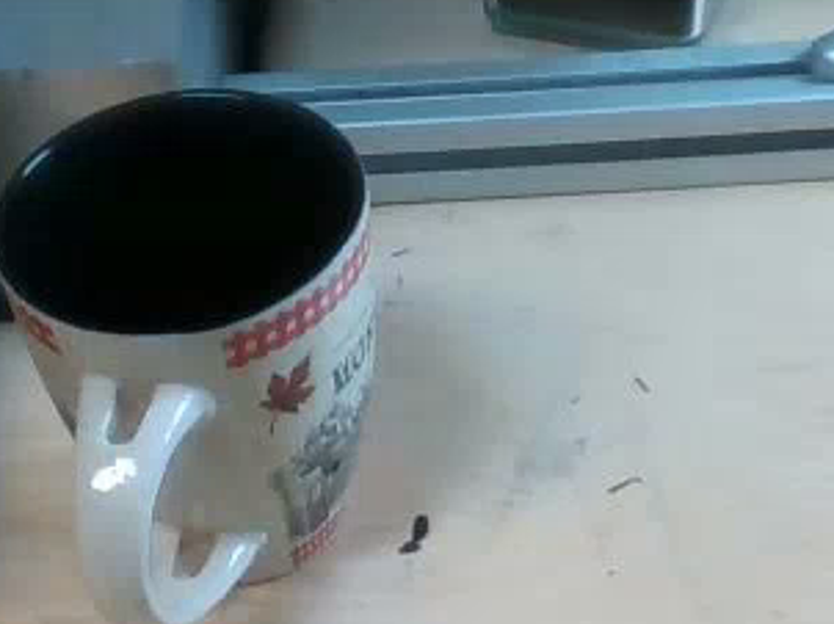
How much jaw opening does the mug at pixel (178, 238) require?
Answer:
73 mm
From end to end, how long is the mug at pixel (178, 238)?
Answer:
119 mm
